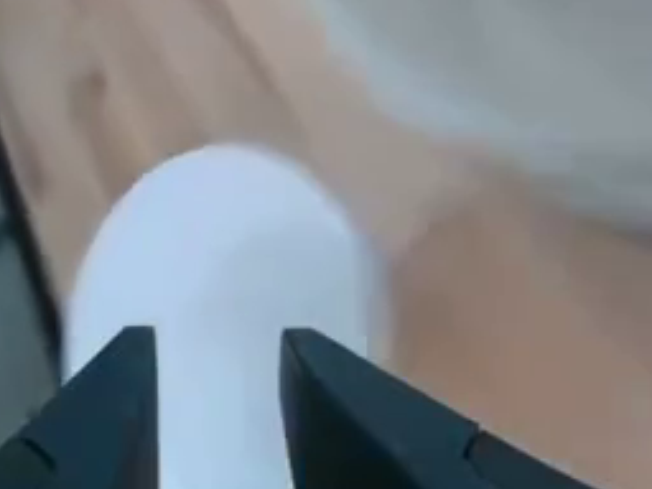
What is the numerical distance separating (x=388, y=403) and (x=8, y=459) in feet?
0.123

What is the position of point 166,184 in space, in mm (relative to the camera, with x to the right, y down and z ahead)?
(-73, -27, 376)

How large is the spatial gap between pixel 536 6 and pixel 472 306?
126 mm

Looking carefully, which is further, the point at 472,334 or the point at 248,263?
the point at 248,263

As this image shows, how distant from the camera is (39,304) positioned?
49.9 centimetres

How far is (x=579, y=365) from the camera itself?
0.327 meters

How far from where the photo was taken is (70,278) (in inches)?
19.20

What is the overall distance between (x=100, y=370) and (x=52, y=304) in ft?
1.414

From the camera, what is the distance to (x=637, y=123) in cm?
32.9

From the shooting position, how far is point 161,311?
414mm

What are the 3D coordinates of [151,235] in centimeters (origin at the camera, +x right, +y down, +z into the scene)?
(-8.4, -0.4, 39.1)

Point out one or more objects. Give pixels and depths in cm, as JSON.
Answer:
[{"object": "lone bowl", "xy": [225, 340], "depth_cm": 40.7}]

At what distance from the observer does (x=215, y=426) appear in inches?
15.87

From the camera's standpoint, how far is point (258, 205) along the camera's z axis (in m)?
0.360

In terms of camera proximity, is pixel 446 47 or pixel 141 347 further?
pixel 446 47

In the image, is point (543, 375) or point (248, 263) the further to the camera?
point (248, 263)

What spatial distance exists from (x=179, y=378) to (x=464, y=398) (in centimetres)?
14.6

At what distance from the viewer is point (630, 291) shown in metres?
0.323
